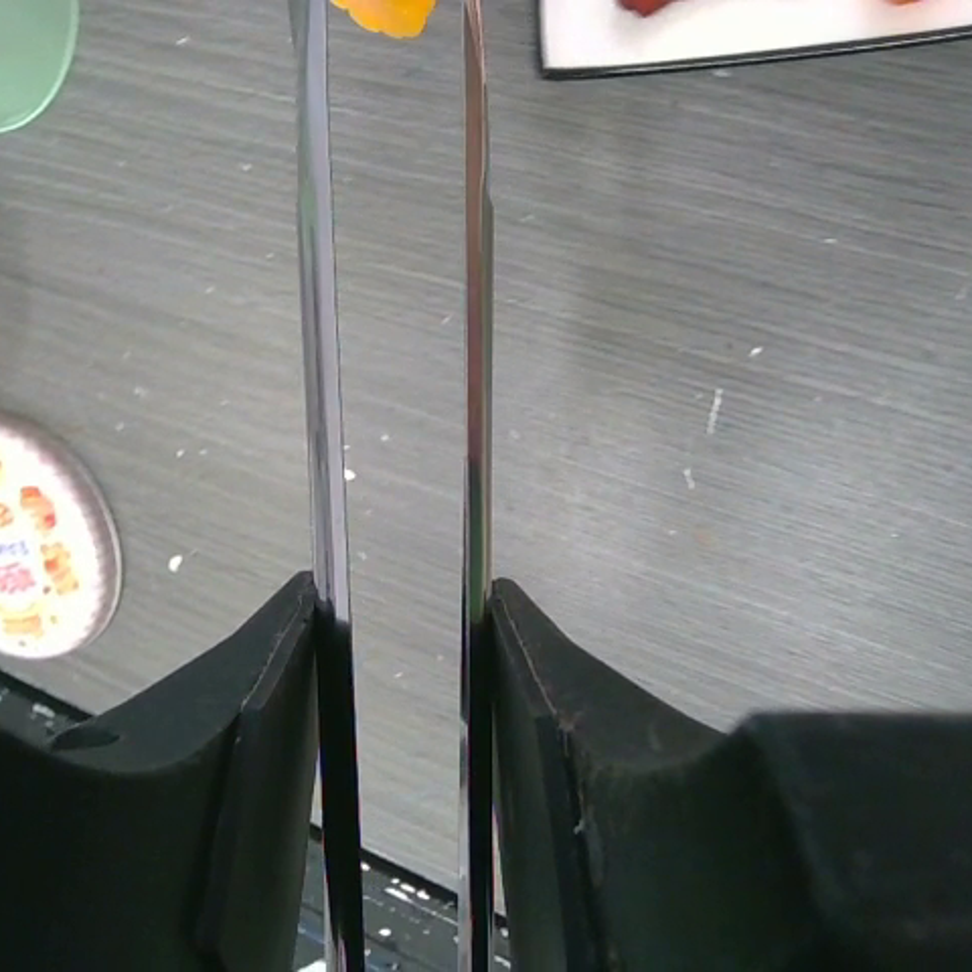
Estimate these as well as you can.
**Question:** Along the approach axis only, how far from the fingertips to the printed bakery lid? I need it in inches. Reply in plain English.
**Answer:** That'd be 6 inches.

**Question:** Find the depth of the white plate at (592, 39). I need it in inches. Reply in plain English.
**Answer:** 10 inches from the camera.

**Question:** Sideways adjustment for the white plate at (592, 39)? I need it in inches. Reply in plain English.
**Answer:** About 2 inches right.

**Question:** Determine the left-right offset of the printed bakery lid from the fingertips. I need it in inches. Reply in plain English.
**Answer:** 8 inches left.

